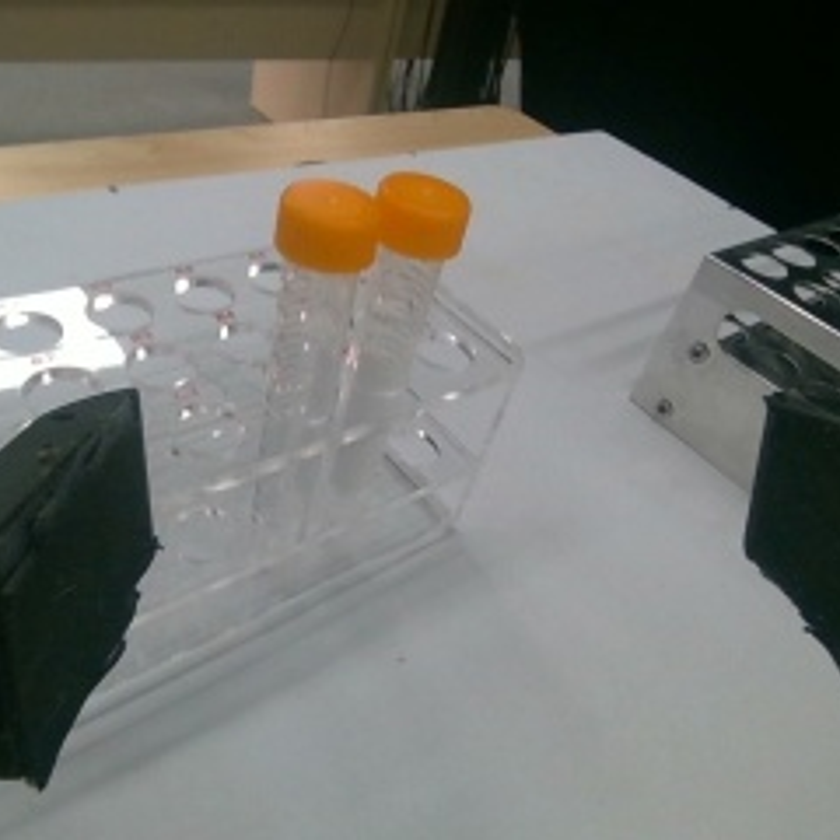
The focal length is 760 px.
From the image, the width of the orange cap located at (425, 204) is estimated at 2 cm.
